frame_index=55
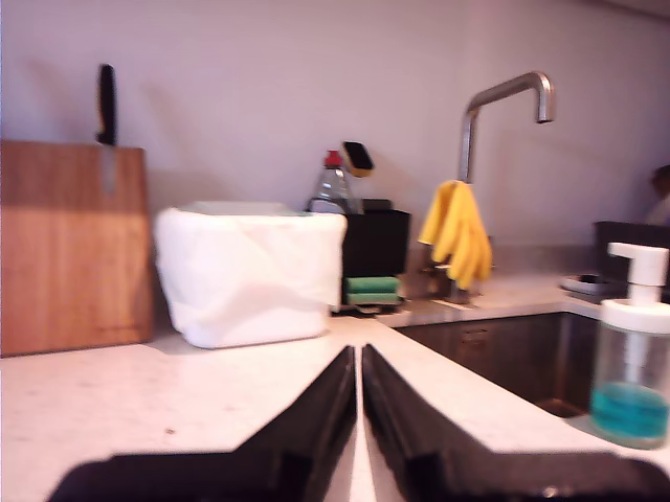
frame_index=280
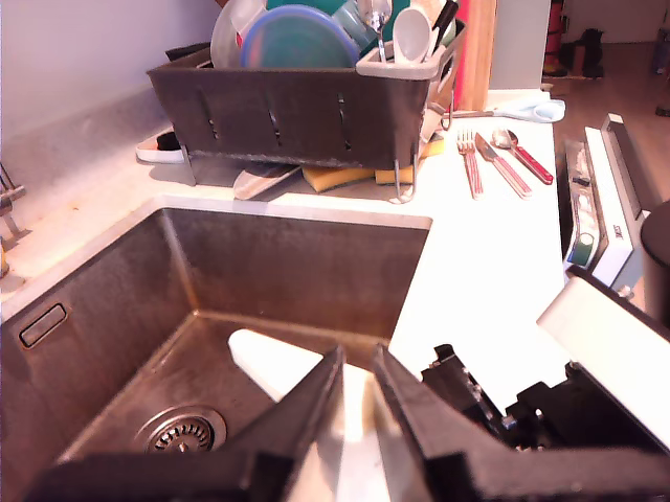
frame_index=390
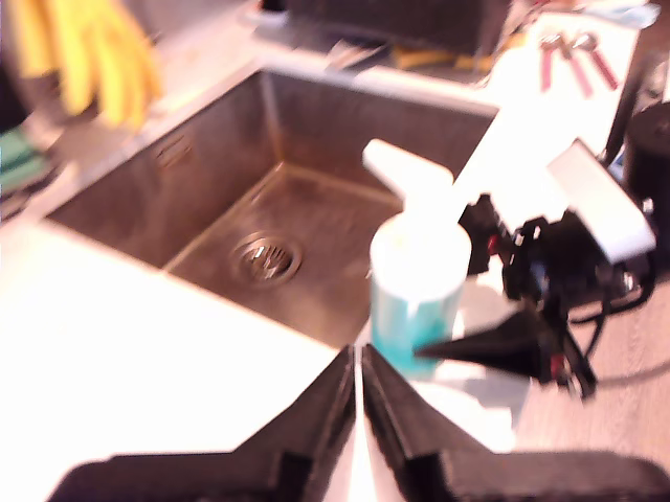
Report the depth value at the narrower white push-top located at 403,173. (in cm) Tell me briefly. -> Estimated at 25.8 cm.
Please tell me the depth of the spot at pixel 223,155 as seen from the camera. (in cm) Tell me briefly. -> The camera is 76.2 cm from the spot at pixel 223,155.
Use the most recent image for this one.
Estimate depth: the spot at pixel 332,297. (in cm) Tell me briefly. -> About 68.7 cm.
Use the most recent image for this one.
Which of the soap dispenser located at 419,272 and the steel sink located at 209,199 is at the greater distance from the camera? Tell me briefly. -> Looks like the steel sink.
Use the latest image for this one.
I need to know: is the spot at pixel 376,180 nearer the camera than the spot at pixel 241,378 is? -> no
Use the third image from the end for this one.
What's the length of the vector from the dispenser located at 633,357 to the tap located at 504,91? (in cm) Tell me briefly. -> Roughly 52.8 cm.
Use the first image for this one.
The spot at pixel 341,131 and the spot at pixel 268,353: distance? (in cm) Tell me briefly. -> Looks like 49.2 cm.
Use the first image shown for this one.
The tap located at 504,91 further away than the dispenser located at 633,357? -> yes
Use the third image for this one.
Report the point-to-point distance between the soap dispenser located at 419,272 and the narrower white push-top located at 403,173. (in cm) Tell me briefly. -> Estimated: 5.8 cm.
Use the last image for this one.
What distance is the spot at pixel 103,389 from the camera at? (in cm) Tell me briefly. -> Around 35.1 cm.
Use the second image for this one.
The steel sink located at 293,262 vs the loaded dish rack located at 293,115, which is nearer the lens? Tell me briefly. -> Looks like the loaded dish rack.
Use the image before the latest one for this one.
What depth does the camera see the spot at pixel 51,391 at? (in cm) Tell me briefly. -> Roughly 54.1 cm.
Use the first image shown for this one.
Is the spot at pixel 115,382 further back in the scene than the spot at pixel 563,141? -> no
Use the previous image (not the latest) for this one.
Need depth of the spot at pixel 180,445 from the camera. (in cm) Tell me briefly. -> It's 57.1 cm away.
